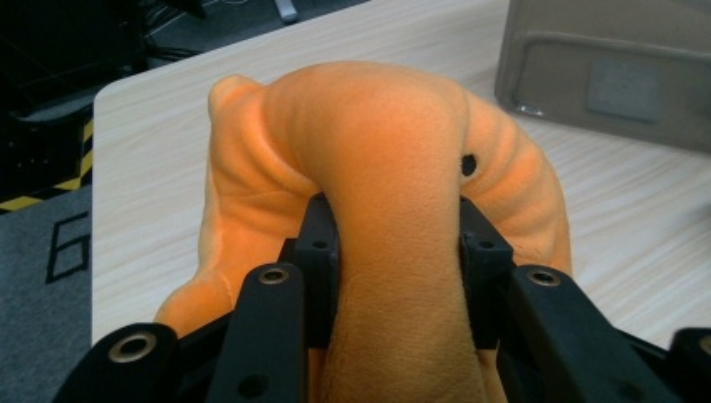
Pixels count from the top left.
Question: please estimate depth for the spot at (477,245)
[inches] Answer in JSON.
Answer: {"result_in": 3.2}

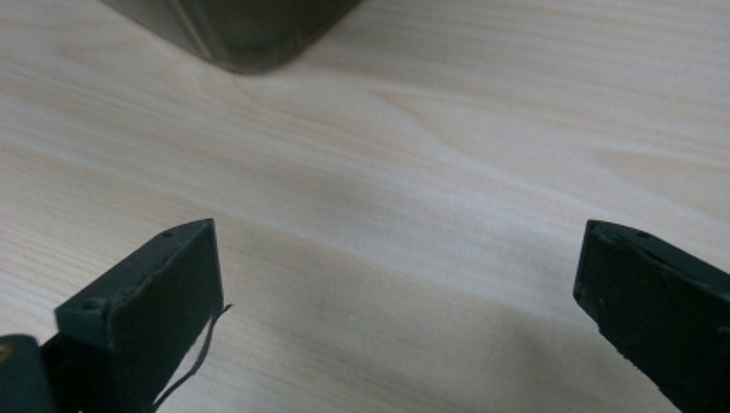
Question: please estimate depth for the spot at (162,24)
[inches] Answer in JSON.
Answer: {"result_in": 6.4}

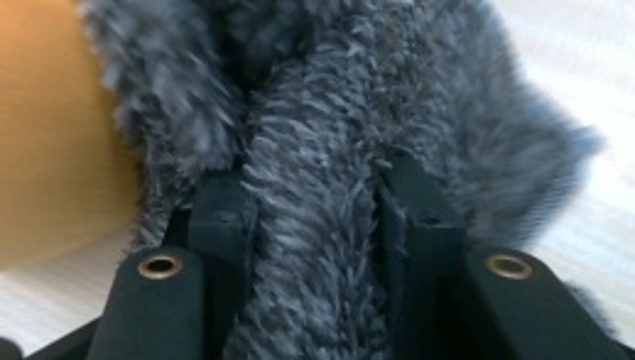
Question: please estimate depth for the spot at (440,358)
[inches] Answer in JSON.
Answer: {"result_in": 3.2}

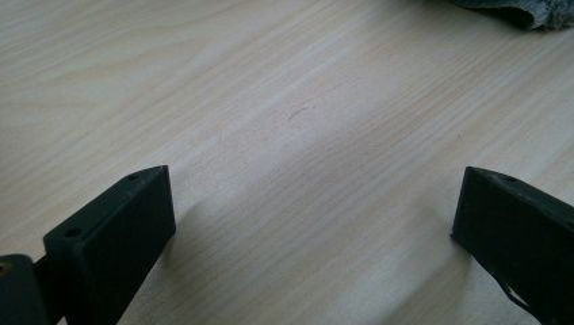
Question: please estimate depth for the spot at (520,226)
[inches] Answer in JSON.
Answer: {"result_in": 2.6}

